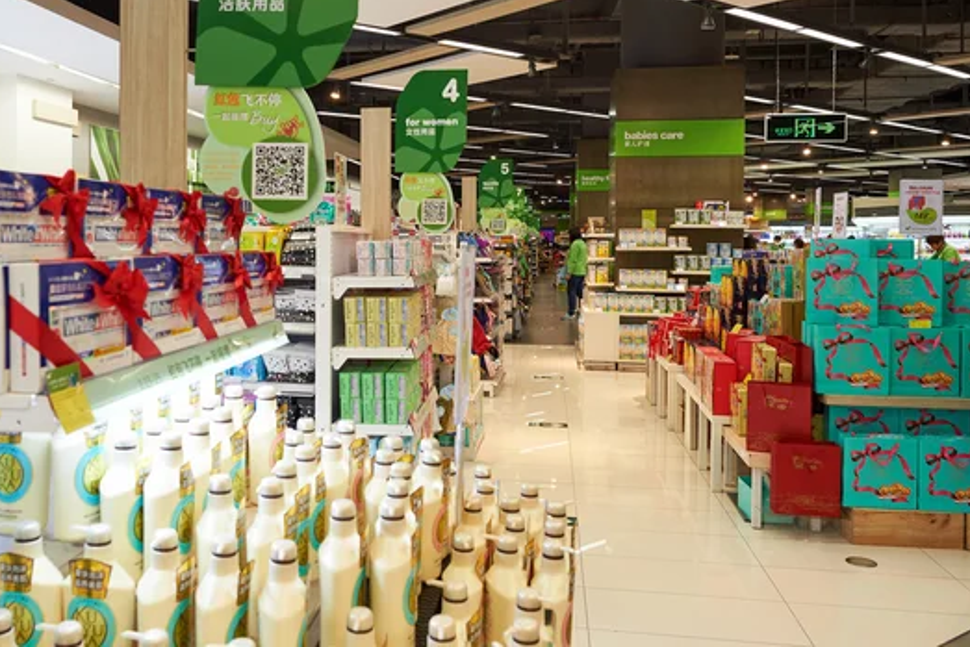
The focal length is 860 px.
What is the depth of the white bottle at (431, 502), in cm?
197.8
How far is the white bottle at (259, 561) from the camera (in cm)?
162.1
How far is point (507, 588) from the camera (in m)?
1.749
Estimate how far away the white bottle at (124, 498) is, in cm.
162.9
